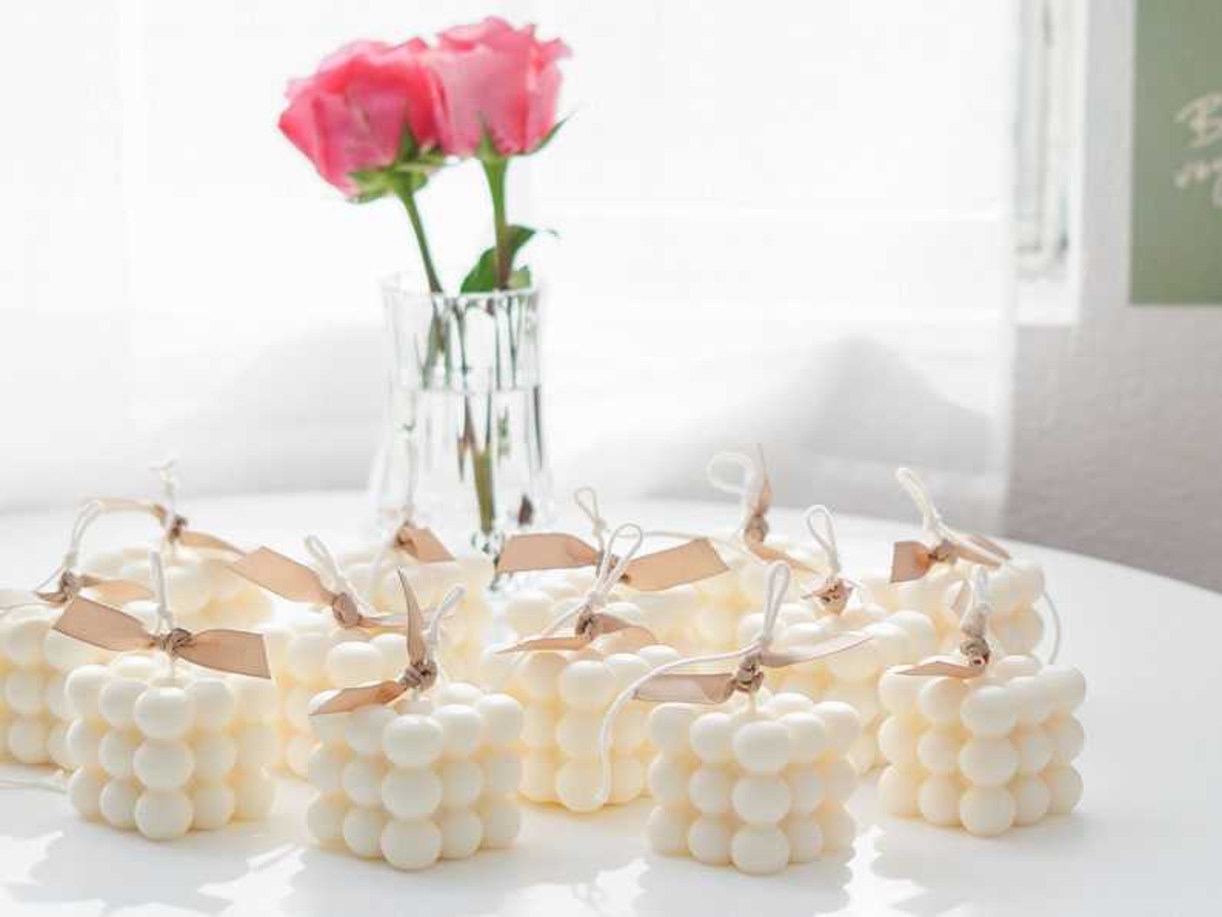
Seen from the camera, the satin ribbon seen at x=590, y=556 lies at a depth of 867 mm.
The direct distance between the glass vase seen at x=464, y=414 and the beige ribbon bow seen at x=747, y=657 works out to 258 mm.
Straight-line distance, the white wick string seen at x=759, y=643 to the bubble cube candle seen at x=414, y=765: 106 mm.
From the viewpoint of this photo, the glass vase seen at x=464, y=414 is 999 mm away.
